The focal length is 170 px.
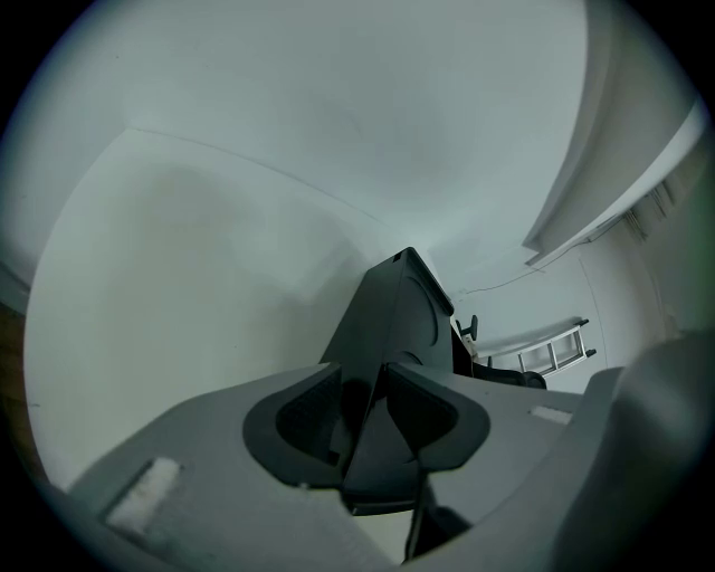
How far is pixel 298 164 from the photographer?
20.2cm

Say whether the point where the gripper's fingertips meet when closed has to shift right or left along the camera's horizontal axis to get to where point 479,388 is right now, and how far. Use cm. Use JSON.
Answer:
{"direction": "right", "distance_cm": 4.3}

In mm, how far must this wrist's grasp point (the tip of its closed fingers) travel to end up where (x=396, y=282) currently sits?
68

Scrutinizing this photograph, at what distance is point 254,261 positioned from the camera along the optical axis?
13.7 centimetres

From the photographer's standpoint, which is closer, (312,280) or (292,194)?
(312,280)

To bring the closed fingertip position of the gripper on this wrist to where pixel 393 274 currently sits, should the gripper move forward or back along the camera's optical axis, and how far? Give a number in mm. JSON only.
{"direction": "forward", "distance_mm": 42}

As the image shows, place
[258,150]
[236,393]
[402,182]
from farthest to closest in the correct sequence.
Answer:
[402,182], [258,150], [236,393]

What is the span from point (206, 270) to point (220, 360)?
0.224 feet

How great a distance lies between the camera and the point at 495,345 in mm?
1918

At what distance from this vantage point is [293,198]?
0.203m

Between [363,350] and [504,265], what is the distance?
1.878 m

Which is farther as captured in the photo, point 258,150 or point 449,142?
point 449,142

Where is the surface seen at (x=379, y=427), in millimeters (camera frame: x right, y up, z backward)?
(13, -90, -87)

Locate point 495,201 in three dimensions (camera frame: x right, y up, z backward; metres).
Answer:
(0.403, 0.245, -0.387)

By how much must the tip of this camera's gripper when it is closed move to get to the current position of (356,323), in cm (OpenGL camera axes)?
(-0.9, 2.1, -2.9)

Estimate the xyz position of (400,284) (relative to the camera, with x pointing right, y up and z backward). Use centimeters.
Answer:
(3.5, 0.0, -13.7)

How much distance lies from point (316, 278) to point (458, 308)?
90.20 inches

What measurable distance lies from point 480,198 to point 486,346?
246.2cm

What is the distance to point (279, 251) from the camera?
15.9cm

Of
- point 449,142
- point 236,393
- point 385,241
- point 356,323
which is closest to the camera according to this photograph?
point 236,393

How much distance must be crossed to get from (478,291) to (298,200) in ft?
7.450

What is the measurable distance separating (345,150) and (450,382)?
10.94 inches

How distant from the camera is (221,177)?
135 mm

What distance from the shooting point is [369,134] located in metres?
0.184

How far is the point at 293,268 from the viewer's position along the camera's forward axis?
0.163 metres

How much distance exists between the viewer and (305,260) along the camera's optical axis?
0.587 ft
